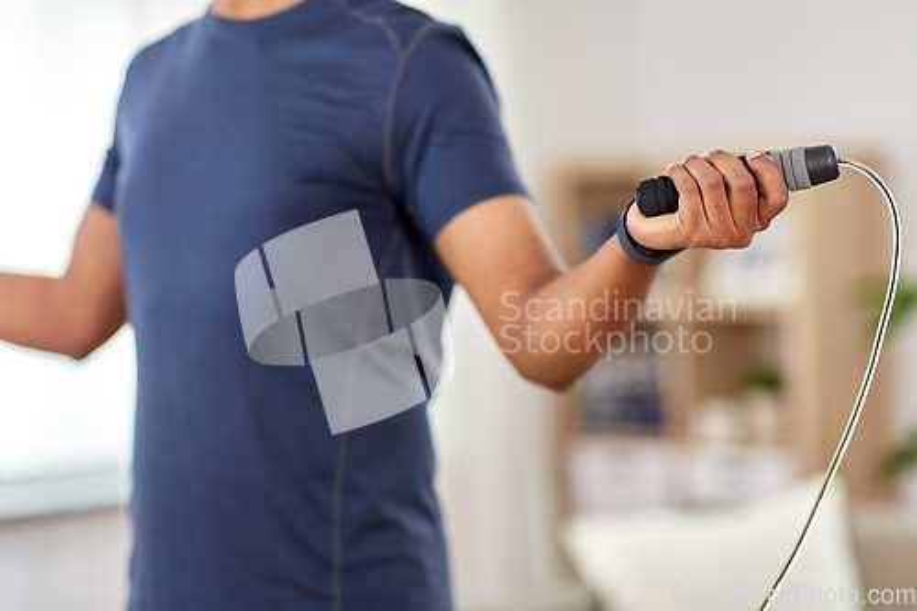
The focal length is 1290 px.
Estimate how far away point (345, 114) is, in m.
1.40
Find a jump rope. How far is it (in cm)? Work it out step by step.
Location: (804, 178)
Edges: (767, 608), (789, 153)
Size in pixels = √((789 − 767)² + (608 − 153)²) = 456 px
Actual size ≈ 39.0 cm
Depth = focal length × actual size / size in pixels = 1290 × 39.0 / 456 = 110.3 cm
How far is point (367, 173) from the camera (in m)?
1.40
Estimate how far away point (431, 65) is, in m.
1.38
